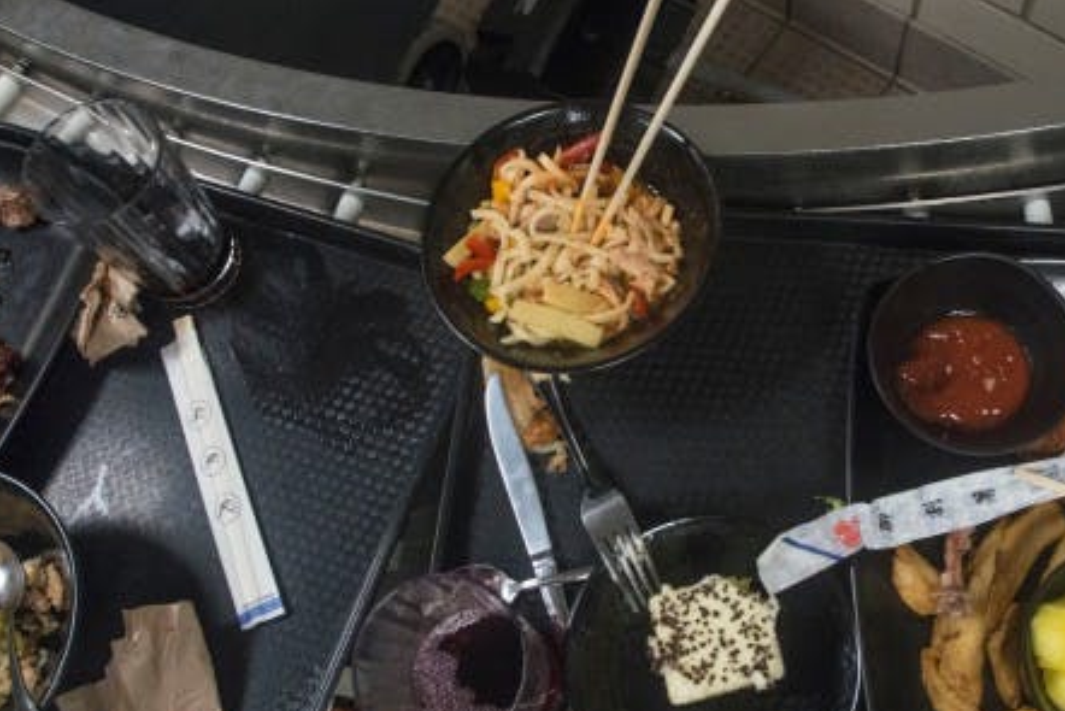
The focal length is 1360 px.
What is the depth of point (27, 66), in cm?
102.0
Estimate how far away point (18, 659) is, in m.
0.782
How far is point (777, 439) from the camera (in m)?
0.844
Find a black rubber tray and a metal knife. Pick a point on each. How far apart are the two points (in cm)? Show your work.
Black rubber tray: pixel (760, 454), depth: about 84.1 cm
Metal knife: pixel (524, 495), depth: about 81.8 cm
Difference across the image: about 14.5 cm
Depth difference = 84.1 - 81.8 = 2.3 cm
Distance = sqrt(difference across the image^2 + depth difference^2) = sqrt(14.5^2 + 2.3^2) = 14.7 cm
